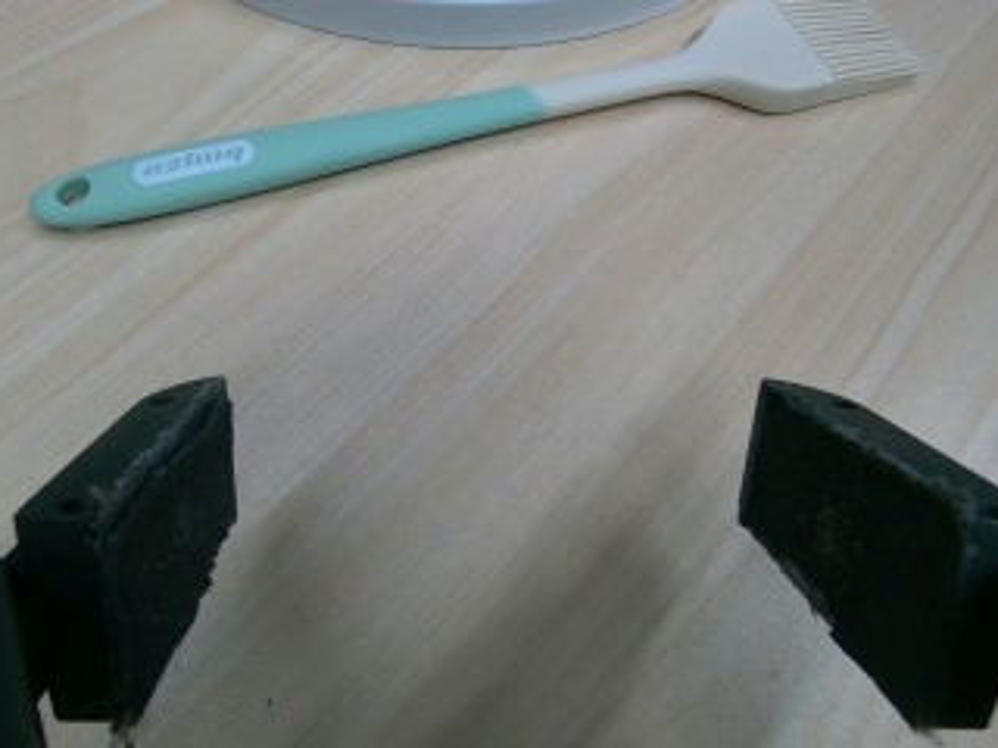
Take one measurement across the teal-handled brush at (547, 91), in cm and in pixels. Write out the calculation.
True span ≈ 19.2 cm
Opposite edges: (85, 168), (897, 34)
Apparent span = √((897 − 85)² + (168 − 34)²) = 823 px
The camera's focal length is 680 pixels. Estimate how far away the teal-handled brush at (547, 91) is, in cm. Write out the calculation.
Depth = focal length × true span / apparent span = 680 × 19.2 / 823 = 15.9 cm
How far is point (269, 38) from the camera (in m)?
0.163
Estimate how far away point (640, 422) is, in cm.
12.4
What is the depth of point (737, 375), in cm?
12.9
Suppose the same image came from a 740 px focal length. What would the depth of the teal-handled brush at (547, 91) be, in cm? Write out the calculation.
Depth = focal length × true span / apparent span = 740 × 19.2 / 823 = 17.3 cm
